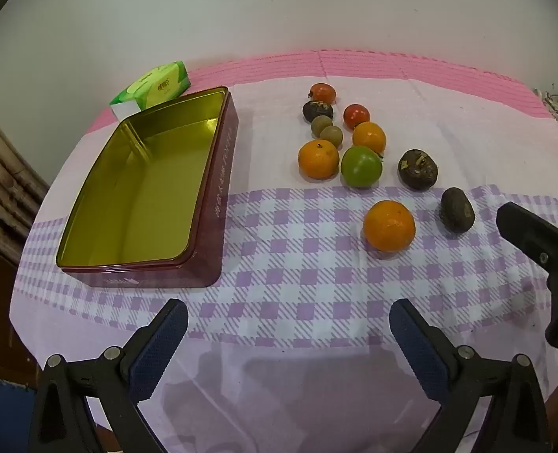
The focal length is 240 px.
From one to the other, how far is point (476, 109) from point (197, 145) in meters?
0.44

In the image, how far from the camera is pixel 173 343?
88mm

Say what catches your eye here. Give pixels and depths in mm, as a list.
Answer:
- green tomato (361,166): 192 mm
- green tissue pack (154,88): 326 mm
- open maroon tin (211,215): 182 mm

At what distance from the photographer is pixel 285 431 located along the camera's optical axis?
12.0 cm

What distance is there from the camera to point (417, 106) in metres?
0.27

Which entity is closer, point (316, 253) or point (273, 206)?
point (316, 253)

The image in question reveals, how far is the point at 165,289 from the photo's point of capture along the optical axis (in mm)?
190

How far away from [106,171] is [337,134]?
0.925ft

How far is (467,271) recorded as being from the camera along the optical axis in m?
0.15

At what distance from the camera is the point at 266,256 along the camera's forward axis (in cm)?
19.1

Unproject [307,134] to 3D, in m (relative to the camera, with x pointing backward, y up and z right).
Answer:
(-0.262, 0.105, 0.032)

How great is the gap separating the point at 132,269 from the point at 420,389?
0.22m

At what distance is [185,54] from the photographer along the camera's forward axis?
1.374ft

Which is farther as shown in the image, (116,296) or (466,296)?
(116,296)

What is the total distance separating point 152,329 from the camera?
0.253ft

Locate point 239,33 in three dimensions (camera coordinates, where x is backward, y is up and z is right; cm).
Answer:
(-38.8, 40.6, -8.8)

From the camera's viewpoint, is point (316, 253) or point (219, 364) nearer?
point (219, 364)

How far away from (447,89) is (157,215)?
48.6cm
